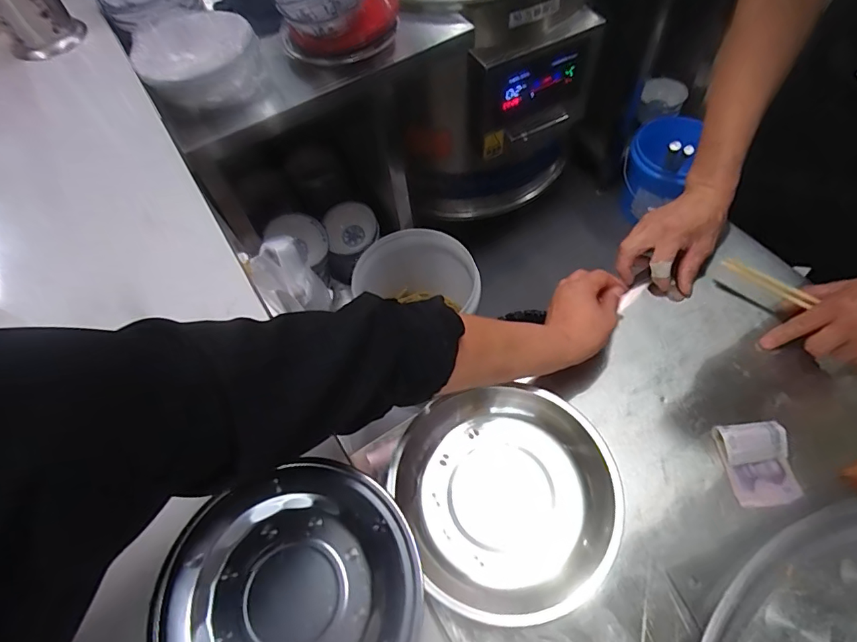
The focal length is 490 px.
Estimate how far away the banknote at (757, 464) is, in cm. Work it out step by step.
Edge pixels: (746, 423), (769, 507)
True size: about 8.7 cm
Apparent size = sqrt((769 - 746)^2 + (507 - 423)^2) = 87 px
Distance = focal length * true size / apparent size = 490 * 8.7 / 87 = 49.0 cm
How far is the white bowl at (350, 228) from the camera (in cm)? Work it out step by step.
Edge pixels: (324, 226), (379, 226)
True size: about 15.4 cm
Apparent size = 379 - 324 = 55 px
Distance = focal length * true size / apparent size = 490 * 15.4 / 55 = 137.2 cm
